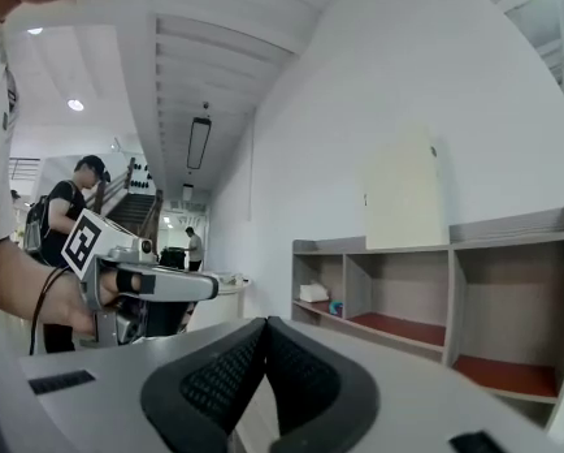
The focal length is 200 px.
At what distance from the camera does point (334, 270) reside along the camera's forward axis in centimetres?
82.3

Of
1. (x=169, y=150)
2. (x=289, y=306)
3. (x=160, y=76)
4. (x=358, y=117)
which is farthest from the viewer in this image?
(x=169, y=150)

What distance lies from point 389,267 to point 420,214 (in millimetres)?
229

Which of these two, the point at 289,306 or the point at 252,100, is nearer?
the point at 289,306

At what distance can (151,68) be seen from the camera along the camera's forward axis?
1.336 metres

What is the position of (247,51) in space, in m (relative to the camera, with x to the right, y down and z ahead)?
(-0.287, -1.558, 1.375)

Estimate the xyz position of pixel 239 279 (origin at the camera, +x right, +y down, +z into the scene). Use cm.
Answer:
(-30.0, 37.9, 135.6)

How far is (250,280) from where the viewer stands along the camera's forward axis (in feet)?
5.637

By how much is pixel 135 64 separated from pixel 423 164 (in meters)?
2.187

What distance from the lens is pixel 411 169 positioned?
469 millimetres

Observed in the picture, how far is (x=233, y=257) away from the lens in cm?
229.4

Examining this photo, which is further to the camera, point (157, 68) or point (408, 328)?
point (157, 68)

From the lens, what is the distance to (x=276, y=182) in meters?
1.451

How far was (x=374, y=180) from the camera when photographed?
0.585m

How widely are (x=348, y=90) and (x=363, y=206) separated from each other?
589 mm

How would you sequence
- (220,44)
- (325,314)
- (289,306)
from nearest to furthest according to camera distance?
1. (325,314)
2. (289,306)
3. (220,44)

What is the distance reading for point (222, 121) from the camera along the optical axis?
2362 millimetres

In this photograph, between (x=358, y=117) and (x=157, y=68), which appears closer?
(x=358, y=117)

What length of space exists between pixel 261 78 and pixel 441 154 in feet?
6.233

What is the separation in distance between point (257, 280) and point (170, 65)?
2.208 m

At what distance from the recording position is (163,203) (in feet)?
14.612

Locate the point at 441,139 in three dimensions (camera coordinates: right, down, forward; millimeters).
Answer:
(472, -251, 464)

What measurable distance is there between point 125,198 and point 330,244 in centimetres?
620.6
